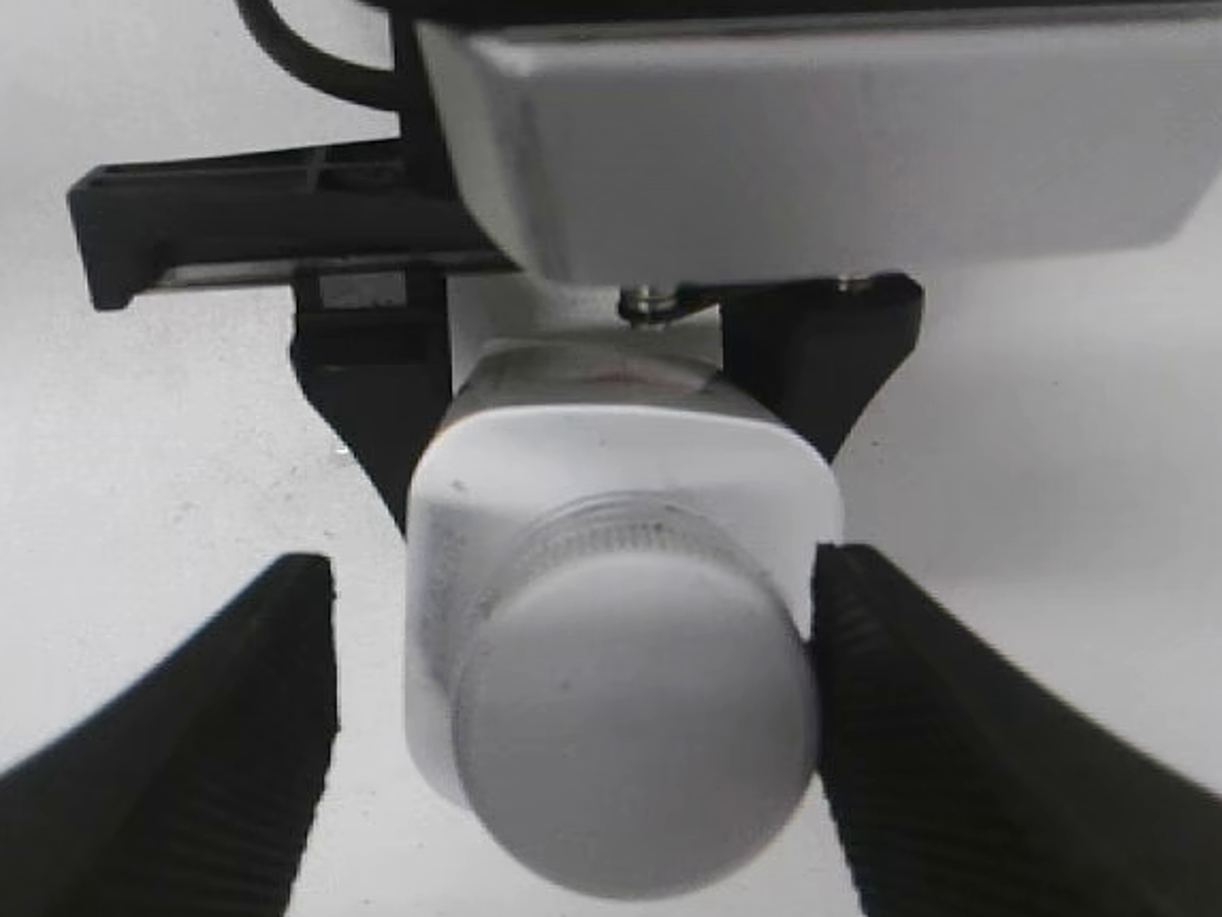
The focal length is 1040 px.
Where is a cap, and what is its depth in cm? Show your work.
Position in the image: (632, 736)
Edge pixels: (616, 511), (651, 897)
Apparent size = √((651 − 616)² + (897 − 511)²) = 388 px
Physical size ≈ 4.0 cm
Depth = focal length × physical size / apparent size = 1040 × 4.0 / 388 = 10.7 cm
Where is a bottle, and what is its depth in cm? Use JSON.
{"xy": [623, 472], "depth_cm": 12.8}
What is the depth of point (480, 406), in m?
0.137
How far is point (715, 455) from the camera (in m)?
0.130
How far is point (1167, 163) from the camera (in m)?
0.090
